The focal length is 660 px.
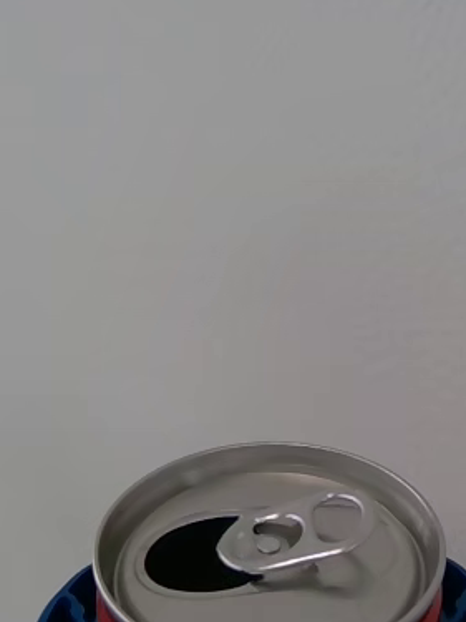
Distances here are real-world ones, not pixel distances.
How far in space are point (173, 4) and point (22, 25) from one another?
0.253ft

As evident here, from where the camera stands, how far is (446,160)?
166 mm

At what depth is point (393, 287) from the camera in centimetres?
18.7

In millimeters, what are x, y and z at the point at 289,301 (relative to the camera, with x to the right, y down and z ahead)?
(19, -3, 212)

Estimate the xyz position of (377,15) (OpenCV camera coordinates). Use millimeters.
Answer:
(37, -75, 166)

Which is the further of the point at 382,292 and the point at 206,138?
the point at 206,138

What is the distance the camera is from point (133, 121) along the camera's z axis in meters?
0.231

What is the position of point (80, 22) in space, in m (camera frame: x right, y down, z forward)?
(-0.052, -0.100, 0.233)

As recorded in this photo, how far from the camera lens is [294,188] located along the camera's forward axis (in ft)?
0.649

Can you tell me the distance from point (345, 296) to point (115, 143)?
0.339 feet

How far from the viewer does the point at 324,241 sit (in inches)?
7.75

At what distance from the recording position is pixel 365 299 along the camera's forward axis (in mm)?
194

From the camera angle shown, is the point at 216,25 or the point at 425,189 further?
the point at 216,25

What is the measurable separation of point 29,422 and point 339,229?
219 millimetres

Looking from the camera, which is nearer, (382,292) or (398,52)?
(398,52)

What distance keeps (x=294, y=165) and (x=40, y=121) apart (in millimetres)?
119

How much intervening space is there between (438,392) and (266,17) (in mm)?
118

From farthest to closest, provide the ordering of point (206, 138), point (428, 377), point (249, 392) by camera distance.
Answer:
point (249, 392) > point (206, 138) > point (428, 377)

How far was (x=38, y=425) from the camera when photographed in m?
0.337

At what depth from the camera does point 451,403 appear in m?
0.186

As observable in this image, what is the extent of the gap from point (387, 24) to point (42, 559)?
1.156 feet

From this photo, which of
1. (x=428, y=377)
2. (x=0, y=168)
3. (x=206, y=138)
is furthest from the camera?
(x=0, y=168)

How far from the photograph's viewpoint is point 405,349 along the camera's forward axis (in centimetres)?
19.0
